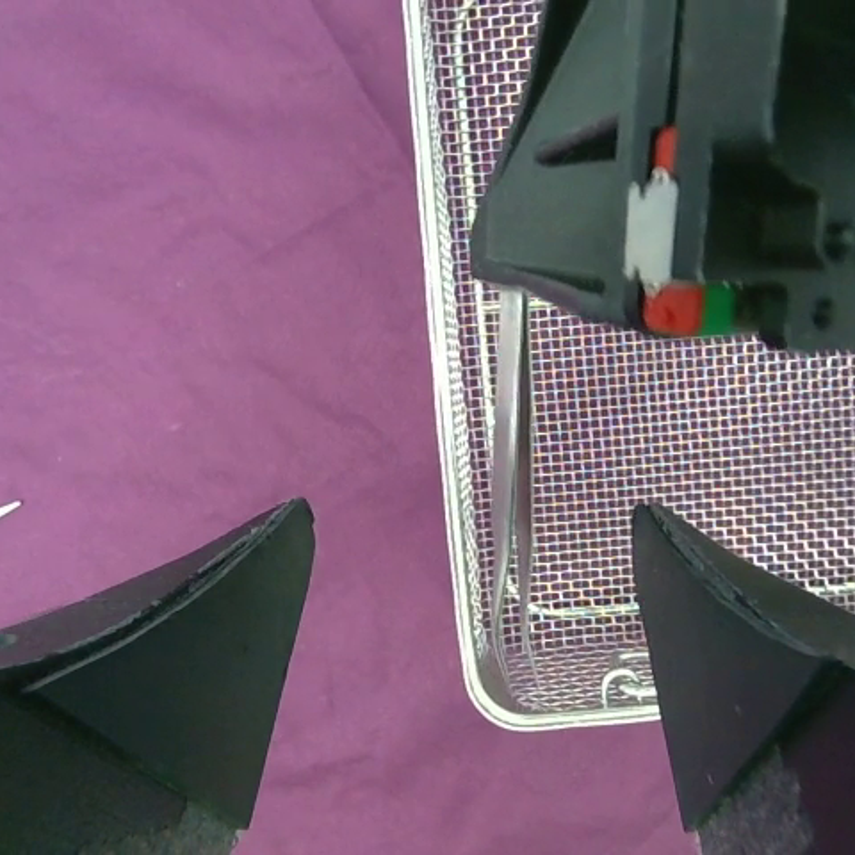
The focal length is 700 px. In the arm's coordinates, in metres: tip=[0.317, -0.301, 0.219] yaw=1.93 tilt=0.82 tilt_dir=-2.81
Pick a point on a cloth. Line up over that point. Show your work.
Cloth: at (179, 325)
Going straight down, the gripper lands at: (485, 444)
Gap right in the picture ≈ -0.148 m
Gap up in the picture ≈ 0.058 m
Picture right, in the arm's axes = (cos(yaw), sin(yaw)) = (cos(1.93), sin(1.93)) = (-0.352, 0.936)
Picture up, in the arm's axes = (-sin(yaw), cos(yaw)) = (-0.936, -0.352)
Move = gap right × picture right + gap up × picture up = -0.148 × (-0.352, 0.936) + 0.058 × (-0.936, -0.352) = (-0.002, -0.159) m
New position = tip + move = (0.317, -0.301) + (-0.002, -0.159) = (0.315, -0.460) m
Length of the move = √((-0.002)² + (-0.159)²) = 0.159 m
Lined up before the move (within 0.02 m)? 0.159 ≥ 0.02, so no
